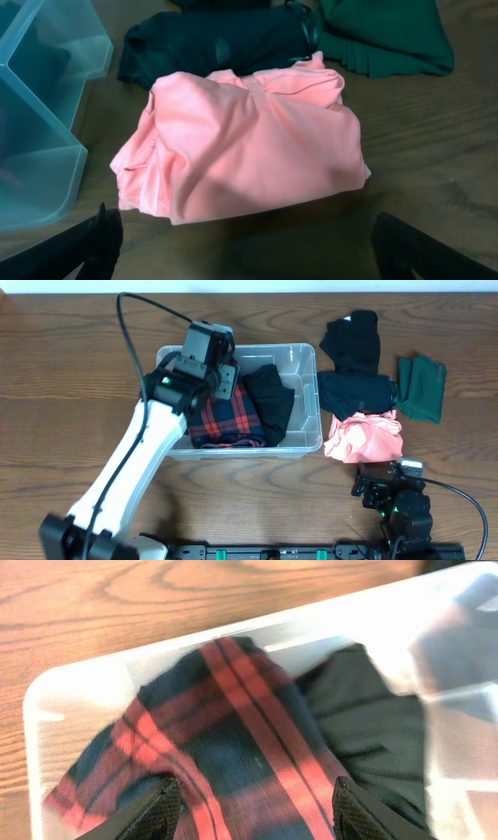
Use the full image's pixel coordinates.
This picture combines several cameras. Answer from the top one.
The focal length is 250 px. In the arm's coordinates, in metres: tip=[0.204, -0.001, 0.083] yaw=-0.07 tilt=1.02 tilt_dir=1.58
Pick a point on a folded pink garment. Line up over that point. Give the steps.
Folded pink garment: pixel (249, 140)
Spot straight below the gripper: (264, 265)
Error right in the image ≈ -0.002 m
Error up in the image ≈ 0.056 m
Image right, in the arm's axes = (cos(yaw), sin(yaw)) = (cos(-0.07), sin(-0.07)) = (0.998, -0.070)
Image up, in the arm's axes = (-sin(yaw), cos(yaw)) = (0.070, 0.998)
Move = error right × image right + error up × image up = -0.002 × (0.998, -0.070) + 0.056 × (0.070, 0.998) = (0.002, 0.056) m
Goal = tip + move = (0.204, -0.001) + (0.002, 0.056) = (0.206, 0.055) m
Length of the move = √(0.002² + 0.056²) = 0.056 m
Lined up to begin with (within 0.02 m)? 0.056 ≥ 0.02, so no
